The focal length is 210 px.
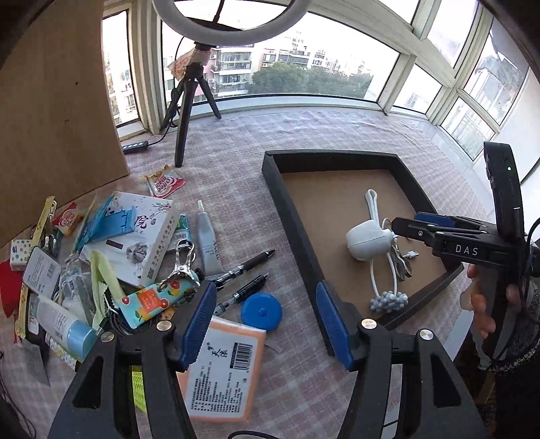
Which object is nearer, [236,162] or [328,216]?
[328,216]

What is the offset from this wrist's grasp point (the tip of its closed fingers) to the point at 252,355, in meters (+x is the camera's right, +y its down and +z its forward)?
(-0.014, 0.091, 0.048)

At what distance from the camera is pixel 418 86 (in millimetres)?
690

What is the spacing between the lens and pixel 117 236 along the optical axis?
0.710 ft

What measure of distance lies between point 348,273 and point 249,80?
50.8 centimetres

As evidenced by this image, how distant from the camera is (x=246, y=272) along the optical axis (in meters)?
0.27

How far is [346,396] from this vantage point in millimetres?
196

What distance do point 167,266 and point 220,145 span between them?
0.861 ft

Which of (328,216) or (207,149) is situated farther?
(207,149)

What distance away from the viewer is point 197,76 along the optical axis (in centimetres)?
27.1

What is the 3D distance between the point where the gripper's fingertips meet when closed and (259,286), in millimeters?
131

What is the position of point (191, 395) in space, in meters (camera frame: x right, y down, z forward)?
(-0.067, 0.148, 0.132)

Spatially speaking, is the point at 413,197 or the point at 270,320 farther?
the point at 413,197

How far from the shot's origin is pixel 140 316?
182 millimetres

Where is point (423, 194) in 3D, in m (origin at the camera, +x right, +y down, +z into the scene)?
(0.355, -0.080, 0.370)

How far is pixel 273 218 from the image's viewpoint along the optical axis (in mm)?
321

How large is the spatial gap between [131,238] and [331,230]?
292 mm

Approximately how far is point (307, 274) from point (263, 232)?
91 mm

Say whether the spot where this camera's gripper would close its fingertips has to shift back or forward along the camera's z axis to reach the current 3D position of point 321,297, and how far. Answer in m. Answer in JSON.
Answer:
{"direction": "back", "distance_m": 0.026}

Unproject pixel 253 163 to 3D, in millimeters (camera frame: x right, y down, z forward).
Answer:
(-25, -122, 376)

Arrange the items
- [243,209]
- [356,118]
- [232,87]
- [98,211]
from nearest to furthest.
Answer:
[98,211]
[243,209]
[232,87]
[356,118]

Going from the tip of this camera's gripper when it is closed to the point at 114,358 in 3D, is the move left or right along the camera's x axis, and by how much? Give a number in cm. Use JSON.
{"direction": "left", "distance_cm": 5.5}

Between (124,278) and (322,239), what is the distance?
280 mm

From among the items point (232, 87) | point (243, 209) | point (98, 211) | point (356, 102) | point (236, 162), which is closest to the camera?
point (98, 211)

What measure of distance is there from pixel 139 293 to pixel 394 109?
3.786ft

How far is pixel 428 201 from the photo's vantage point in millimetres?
359

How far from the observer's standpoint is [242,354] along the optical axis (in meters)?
0.17
